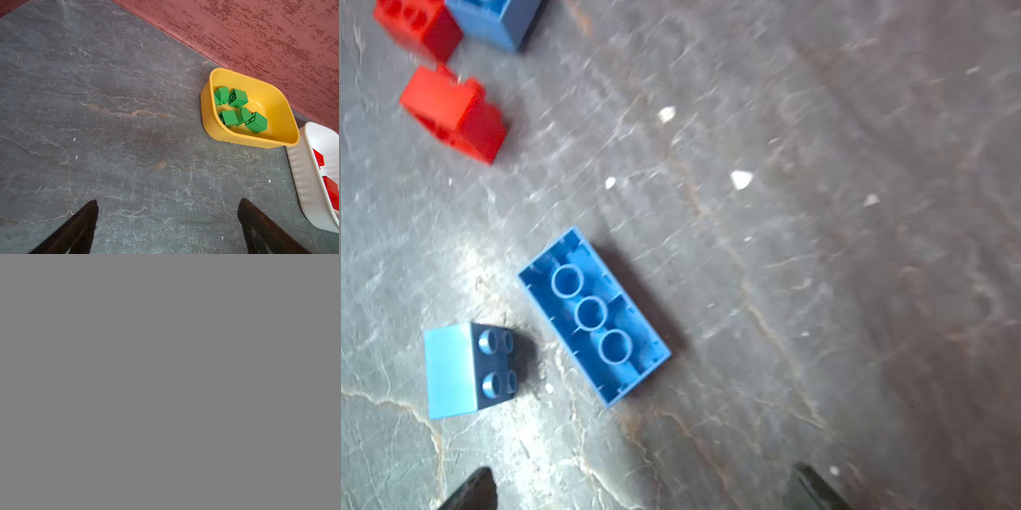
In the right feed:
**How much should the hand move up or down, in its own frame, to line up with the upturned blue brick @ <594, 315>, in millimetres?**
6 millimeters up

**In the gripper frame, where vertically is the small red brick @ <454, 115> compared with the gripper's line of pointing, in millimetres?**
78 millimeters up

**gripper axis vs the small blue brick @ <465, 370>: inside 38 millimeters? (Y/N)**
N

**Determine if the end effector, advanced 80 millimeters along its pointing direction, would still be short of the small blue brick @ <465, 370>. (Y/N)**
N

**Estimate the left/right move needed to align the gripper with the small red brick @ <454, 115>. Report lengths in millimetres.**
75 millimeters left

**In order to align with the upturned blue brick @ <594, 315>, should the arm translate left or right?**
left

